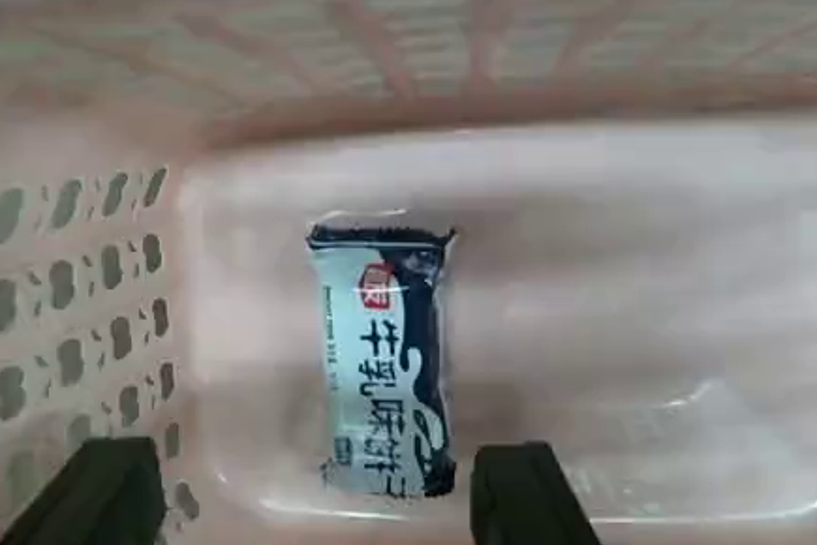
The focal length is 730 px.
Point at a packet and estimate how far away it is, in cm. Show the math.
Pixel: (384, 359)
Edges: (379, 493), (381, 226)
Apparent size = sqrt((381 - 379)**2 + (493 - 226)**2) = 267 px
True size ~ 8.9 cm
Depth = focal length * true size / apparent size = 730 * 8.9 / 267 = 24.3 cm
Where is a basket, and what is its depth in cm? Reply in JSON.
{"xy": [740, 337], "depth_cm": 24.1}
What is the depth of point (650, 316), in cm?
24.4
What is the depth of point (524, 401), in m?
0.254
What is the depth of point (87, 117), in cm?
17.6
